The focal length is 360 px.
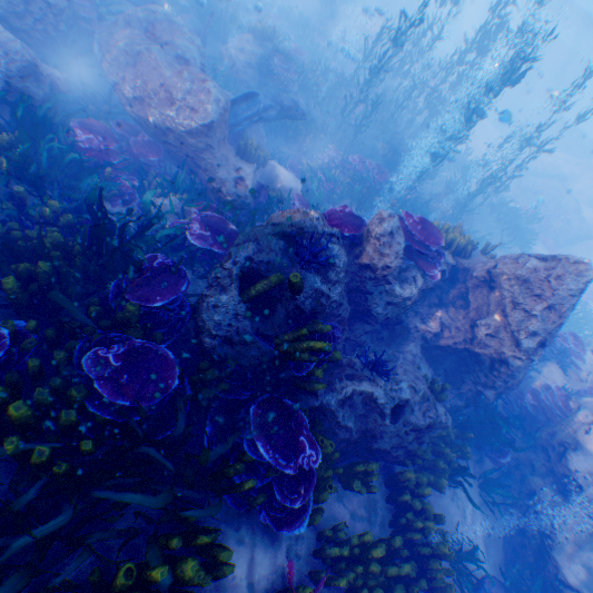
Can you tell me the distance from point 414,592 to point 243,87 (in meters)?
17.3

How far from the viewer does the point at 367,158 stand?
16600 millimetres

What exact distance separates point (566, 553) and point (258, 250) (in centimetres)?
966

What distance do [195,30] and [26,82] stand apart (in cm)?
835

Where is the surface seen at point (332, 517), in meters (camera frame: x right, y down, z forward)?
(0.55, 3.31, 5.20)

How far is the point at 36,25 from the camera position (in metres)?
9.31

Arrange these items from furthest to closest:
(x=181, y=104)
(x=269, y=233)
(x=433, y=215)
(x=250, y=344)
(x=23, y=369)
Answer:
(x=433, y=215) → (x=181, y=104) → (x=269, y=233) → (x=250, y=344) → (x=23, y=369)

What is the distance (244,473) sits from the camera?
4.06 m

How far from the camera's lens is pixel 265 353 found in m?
4.88

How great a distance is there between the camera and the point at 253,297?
4604 millimetres

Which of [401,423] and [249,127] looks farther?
[249,127]

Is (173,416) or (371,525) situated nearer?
(173,416)

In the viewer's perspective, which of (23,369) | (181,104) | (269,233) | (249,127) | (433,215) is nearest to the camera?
(23,369)

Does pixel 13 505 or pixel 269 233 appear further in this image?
pixel 269 233

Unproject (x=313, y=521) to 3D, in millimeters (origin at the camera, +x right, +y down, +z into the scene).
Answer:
(222, 2817, 4367)

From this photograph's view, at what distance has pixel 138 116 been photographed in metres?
9.35

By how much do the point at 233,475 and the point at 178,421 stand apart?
2.80 ft

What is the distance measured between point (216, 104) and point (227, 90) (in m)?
6.78

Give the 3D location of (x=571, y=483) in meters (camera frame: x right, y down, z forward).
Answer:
(6.95, 4.72, 8.41)

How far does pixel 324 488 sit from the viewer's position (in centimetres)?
464

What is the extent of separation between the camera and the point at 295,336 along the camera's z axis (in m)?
4.48

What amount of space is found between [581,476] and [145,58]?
15024 millimetres

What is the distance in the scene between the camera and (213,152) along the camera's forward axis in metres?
8.98
